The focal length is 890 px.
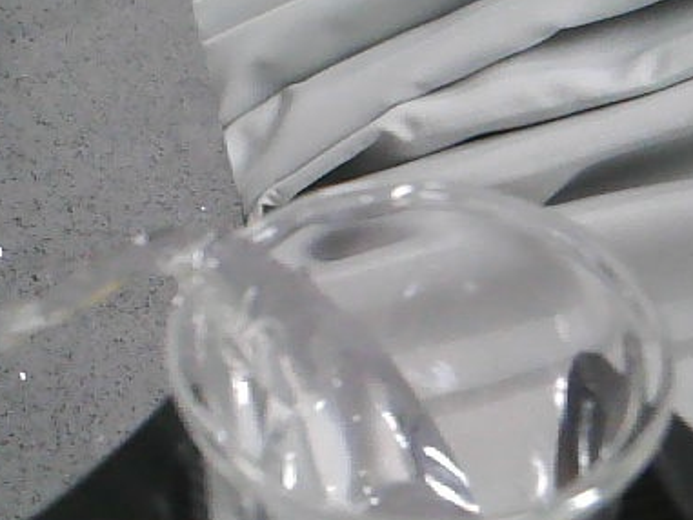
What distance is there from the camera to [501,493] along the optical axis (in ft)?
0.35

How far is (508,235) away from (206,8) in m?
0.55

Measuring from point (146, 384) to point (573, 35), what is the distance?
1.073 feet

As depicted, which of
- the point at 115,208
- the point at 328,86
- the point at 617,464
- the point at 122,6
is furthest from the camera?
the point at 328,86

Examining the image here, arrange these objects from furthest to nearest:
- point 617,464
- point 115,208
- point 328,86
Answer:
point 328,86 → point 115,208 → point 617,464

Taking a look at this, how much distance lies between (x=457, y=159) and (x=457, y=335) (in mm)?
450

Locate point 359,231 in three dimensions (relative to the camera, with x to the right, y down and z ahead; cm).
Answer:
(0.2, -0.4, 13.1)

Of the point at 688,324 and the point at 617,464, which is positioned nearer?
the point at 617,464

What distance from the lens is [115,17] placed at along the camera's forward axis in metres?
0.56

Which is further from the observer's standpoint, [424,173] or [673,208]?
[424,173]

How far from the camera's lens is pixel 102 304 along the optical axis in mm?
493

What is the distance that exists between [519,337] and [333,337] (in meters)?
0.03

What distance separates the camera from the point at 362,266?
0.13 meters

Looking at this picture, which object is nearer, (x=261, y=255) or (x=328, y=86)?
(x=261, y=255)

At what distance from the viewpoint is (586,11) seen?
1.715ft

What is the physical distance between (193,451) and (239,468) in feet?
0.06

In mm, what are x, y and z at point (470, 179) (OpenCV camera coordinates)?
(79, -51, 562)

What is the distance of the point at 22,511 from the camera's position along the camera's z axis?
41.7 centimetres

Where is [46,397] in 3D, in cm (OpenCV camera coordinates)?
(-14.0, 6.4, 44.3)

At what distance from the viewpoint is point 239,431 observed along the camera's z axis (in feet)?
0.38

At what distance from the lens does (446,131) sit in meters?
0.56

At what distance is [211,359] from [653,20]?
48.8 centimetres

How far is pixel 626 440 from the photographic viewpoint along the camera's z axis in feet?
0.31
